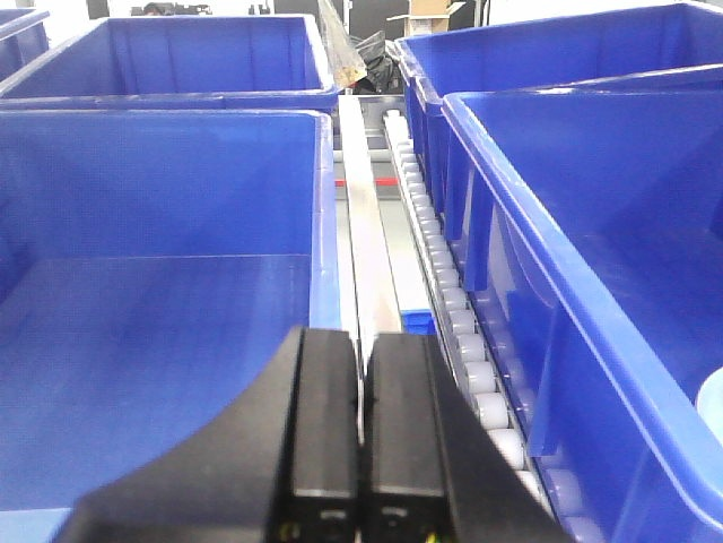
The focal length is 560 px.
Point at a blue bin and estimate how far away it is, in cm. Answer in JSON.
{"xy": [139, 62], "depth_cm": 96.1}
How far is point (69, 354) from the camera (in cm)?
47.9
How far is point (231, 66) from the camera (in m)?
0.984
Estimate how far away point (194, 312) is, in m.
0.525
